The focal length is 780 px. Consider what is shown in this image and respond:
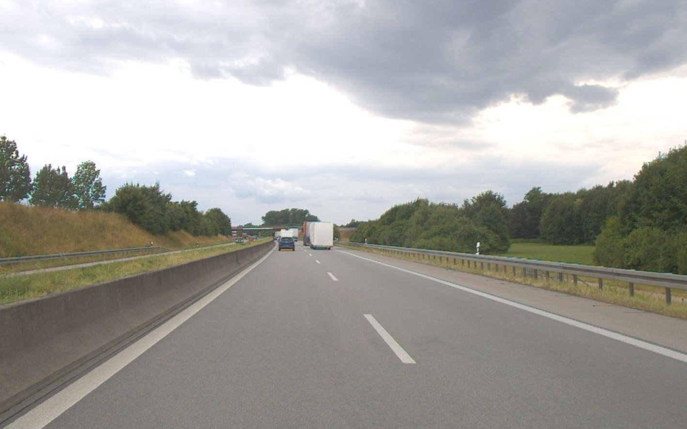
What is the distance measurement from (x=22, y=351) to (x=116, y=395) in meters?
1.05

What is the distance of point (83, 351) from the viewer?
9.20 metres

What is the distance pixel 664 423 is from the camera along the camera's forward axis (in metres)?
6.55

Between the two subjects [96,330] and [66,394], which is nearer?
[66,394]

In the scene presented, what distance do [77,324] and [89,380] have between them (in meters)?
1.57

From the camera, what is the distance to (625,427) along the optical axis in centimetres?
640

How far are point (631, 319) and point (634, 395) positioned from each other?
298 inches

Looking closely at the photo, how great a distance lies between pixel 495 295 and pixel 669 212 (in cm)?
6452

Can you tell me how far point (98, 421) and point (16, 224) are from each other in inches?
2515

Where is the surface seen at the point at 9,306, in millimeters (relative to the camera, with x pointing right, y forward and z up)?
(-3333, 7648, -873)

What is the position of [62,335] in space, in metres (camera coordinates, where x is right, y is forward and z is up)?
(-3.26, 8.93, -1.34)

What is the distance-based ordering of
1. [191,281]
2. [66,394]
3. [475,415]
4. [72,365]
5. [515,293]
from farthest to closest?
[515,293], [191,281], [72,365], [66,394], [475,415]

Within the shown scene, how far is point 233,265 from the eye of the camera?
32.6 metres

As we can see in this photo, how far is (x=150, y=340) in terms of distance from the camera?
11319 millimetres

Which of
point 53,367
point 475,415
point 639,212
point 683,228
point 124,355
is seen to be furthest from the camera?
point 639,212

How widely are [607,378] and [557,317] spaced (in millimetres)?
6710

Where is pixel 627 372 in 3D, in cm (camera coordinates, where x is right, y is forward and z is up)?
(326, 904, -173)

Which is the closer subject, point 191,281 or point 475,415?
point 475,415

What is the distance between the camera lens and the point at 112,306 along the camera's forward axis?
11353 mm

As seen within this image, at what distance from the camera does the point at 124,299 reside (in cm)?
1224

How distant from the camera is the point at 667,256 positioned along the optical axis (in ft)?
206

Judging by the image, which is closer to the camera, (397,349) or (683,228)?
(397,349)

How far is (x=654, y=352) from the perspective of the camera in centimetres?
1063
